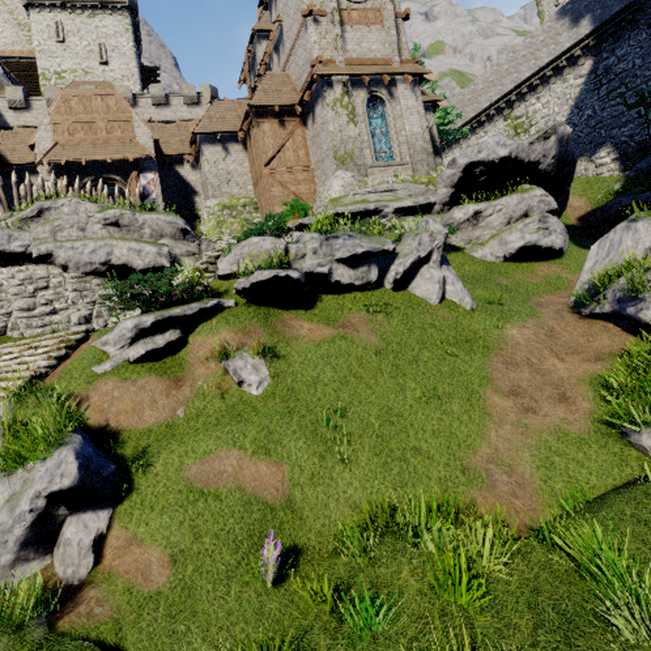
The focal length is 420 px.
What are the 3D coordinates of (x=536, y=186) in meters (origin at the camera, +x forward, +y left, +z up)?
(20.01, -9.78, 6.59)

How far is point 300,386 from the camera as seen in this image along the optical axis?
10018mm

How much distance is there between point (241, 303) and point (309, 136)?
643 inches

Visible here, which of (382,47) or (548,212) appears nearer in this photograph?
(548,212)

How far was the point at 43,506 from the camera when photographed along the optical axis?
644cm

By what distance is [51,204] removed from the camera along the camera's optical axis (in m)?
15.1

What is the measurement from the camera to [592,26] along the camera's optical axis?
78.8ft

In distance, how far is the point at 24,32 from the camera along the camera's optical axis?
40.0m

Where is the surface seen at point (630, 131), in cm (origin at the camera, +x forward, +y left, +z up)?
(2412, -1694, 1095)

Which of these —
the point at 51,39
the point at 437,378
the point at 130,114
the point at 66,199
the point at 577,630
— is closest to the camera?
the point at 577,630

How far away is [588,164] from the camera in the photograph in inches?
1046

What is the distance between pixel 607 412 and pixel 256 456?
7.51m

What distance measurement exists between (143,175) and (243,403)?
64.2 feet

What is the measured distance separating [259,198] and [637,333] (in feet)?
64.5

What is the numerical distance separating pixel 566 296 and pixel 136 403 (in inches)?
546

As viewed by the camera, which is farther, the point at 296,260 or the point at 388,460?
the point at 296,260

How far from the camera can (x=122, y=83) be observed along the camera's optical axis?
41.1 m

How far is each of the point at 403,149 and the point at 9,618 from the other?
77.1 feet

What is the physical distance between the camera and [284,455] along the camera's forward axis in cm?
845

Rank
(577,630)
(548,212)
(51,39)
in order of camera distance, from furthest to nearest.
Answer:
(51,39) → (548,212) → (577,630)

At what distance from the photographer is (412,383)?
10.4 metres

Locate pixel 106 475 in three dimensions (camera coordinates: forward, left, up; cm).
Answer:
(732, 389, -262)

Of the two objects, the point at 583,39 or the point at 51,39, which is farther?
the point at 51,39
